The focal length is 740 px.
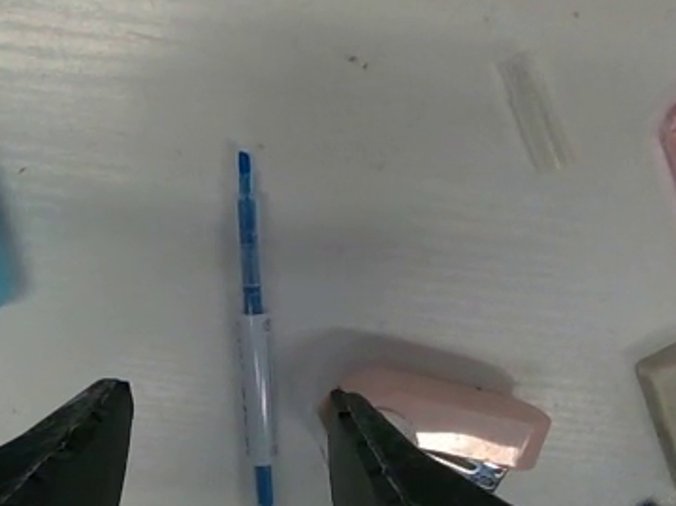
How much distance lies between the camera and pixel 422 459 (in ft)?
0.33

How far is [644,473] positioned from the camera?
0.25 metres

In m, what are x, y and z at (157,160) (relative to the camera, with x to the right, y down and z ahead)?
(-0.049, -0.025, 0.200)

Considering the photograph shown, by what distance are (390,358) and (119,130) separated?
0.10m

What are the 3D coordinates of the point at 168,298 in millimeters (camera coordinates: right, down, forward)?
(-49, 13, 209)

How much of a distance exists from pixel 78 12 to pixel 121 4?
11 mm

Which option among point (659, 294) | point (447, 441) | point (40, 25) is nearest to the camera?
point (40, 25)

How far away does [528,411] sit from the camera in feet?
0.73

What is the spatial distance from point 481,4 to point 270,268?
0.298 feet

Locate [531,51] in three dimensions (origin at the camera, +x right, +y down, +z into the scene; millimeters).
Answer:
(52, -55, 215)

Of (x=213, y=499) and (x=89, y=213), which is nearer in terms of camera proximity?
(x=89, y=213)

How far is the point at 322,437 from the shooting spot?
0.23 metres

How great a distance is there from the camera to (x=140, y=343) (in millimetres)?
210

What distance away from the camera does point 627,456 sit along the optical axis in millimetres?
251

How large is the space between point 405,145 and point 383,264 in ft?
0.11

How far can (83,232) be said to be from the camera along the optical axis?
20.0cm

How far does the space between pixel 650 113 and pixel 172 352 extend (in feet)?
0.50

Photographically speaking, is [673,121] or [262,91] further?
[673,121]

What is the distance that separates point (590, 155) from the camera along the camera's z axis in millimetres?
225

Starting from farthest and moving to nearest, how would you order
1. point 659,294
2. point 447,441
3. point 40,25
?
point 659,294 → point 447,441 → point 40,25

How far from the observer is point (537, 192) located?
0.22 metres

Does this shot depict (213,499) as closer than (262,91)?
No

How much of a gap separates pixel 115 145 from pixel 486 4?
10.6 cm
